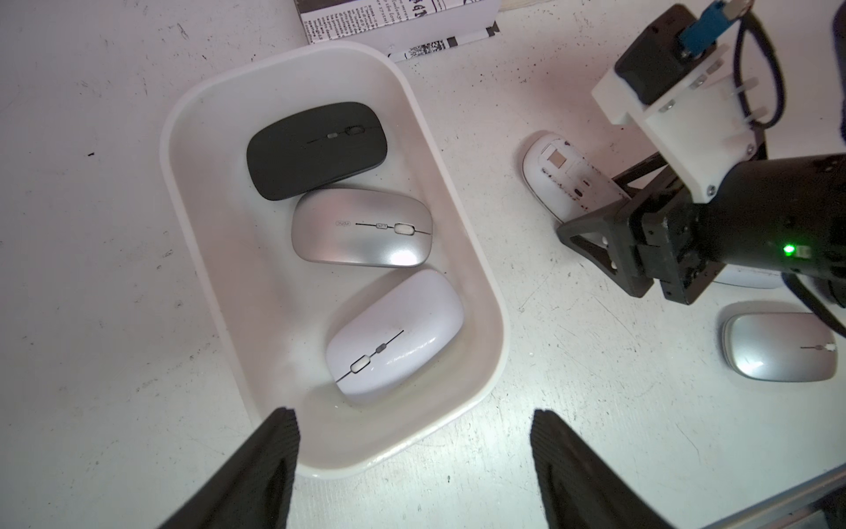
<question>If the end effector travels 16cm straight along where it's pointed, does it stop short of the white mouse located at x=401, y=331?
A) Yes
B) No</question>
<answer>B</answer>
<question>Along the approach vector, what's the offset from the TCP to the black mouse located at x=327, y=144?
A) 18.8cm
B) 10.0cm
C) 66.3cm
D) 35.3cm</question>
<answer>A</answer>
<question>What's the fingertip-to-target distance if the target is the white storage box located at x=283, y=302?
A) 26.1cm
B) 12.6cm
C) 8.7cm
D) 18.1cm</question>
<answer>D</answer>
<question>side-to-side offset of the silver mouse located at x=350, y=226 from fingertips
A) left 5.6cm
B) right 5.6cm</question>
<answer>A</answer>
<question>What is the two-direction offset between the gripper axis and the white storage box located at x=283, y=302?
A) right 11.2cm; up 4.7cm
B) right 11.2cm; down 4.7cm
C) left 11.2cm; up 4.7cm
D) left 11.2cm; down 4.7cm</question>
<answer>D</answer>
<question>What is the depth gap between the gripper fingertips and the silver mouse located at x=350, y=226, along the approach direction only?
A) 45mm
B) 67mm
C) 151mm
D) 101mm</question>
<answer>C</answer>
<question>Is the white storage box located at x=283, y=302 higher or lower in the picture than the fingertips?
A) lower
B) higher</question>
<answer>B</answer>
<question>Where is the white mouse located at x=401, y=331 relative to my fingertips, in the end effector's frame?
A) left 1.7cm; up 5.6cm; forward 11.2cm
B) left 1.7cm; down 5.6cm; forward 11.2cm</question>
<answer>B</answer>
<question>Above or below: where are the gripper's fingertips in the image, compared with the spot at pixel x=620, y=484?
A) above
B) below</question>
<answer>A</answer>
